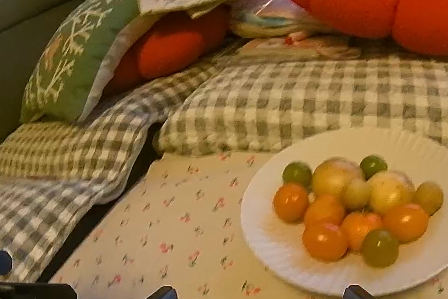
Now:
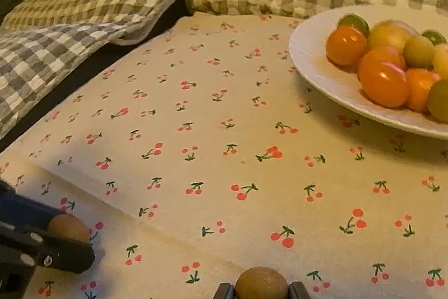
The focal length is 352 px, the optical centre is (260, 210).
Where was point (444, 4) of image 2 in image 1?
[384, 110]
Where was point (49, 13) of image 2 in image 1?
[33, 159]
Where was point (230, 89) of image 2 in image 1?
[202, 249]
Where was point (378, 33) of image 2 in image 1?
[319, 177]
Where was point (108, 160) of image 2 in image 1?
out of view
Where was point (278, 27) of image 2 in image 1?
[237, 169]
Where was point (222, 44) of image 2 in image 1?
[190, 196]
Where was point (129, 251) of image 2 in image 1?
out of view
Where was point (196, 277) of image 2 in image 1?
out of view
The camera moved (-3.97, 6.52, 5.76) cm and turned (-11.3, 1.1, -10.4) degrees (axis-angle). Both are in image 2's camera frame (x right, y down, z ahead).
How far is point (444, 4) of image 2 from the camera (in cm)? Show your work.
In image 1: (384, 110)
Lens distortion: too large to triangulate
Depth ≈ 29.8 cm
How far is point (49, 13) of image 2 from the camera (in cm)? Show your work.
In image 1: (33, 159)
Lens distortion: too large to triangulate
Depth ≈ 47.3 cm
